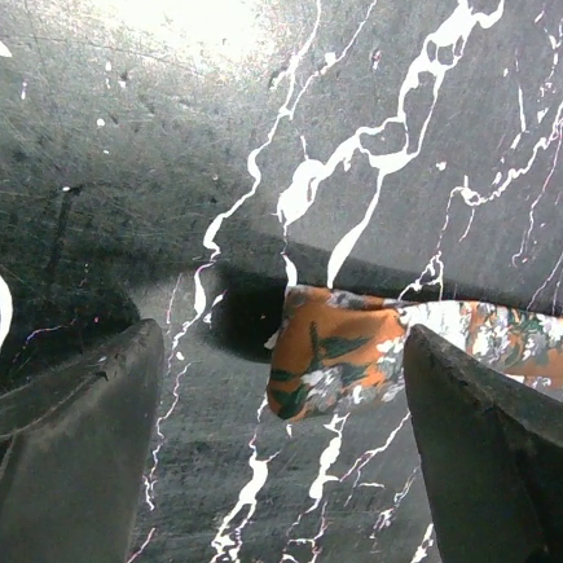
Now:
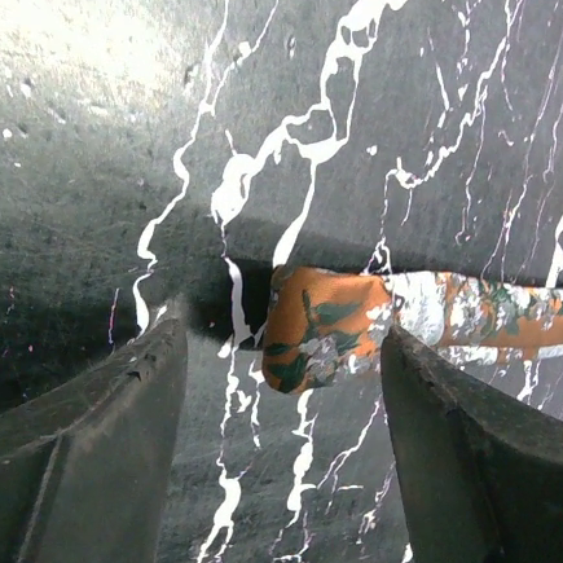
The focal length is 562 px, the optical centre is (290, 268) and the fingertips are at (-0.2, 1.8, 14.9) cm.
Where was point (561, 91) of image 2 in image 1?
out of view
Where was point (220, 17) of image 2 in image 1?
[311, 26]
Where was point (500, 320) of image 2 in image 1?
[528, 351]
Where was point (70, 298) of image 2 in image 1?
[137, 278]
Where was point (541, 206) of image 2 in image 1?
out of view
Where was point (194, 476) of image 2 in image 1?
[227, 454]
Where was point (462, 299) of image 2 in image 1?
[488, 329]
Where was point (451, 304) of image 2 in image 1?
[475, 333]
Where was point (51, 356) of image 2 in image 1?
[112, 329]
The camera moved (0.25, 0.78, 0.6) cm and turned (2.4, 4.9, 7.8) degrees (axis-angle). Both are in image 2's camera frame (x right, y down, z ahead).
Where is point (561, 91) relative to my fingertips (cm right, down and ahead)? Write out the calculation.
Same point in image 1: out of view, so can't triangulate
Depth ≈ 26.2 cm
Right of the camera ≈ 12.8 cm
Down from the camera ≈ -8.3 cm
From the fingertips = (right, down, depth) - fingertips = (12.8, -8.3, 26.2) - (-0.2, 1.8, 14.9) = (13.0, -10.1, 11.3) cm
Between the fingers? no
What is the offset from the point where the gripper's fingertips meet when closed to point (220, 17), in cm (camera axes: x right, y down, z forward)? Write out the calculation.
Same point in image 1: (311, 26)
Lens distortion: small
Corrected for the turn = (311, 26) rotated by (-2.4, -4.9, -7.8) degrees = (232, 55)
Disparity in y = 55 - 17 = 38 px
Pixels from centre = 55 - 268 = -213 px
Depth = (focal length * move down - pixels from centre * move ahead) / disparity = (562 * 0.78 - (-213) * 0.6) / 38 = (438.36 - (-127.8)) / 38 = 566.16 / 38 = 14.9 cm
Right of the camera = (x - centre x) * depth / focal length = (220 - 290) * 14.9 / 562 = -1.9 cm
Down from the camera = (y - centre y) * depth / focal length = (17 - 268) * 14.9 / 562 = -6.7 cm
From the fingertips = (right, down, depth) - fingertips = (-1.9, -6.7, 14.9) - (-0.2, 1.8, 14.9) = (-1.7, -8.5, 0.0) cm
Between the fingers? no
